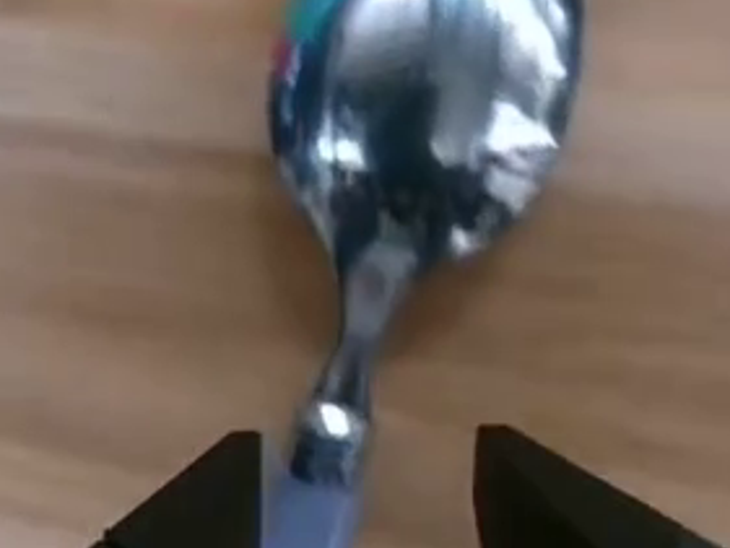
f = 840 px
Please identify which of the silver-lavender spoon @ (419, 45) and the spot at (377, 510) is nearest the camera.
silver-lavender spoon @ (419, 45)

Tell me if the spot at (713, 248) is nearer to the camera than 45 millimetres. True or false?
False

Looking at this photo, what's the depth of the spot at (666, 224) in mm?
112

